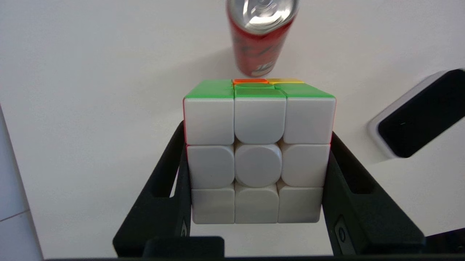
the cube located at (210, 161) aperture needed - 2 centimetres
the cube located at (210, 161) or the red soda can farther away - the red soda can
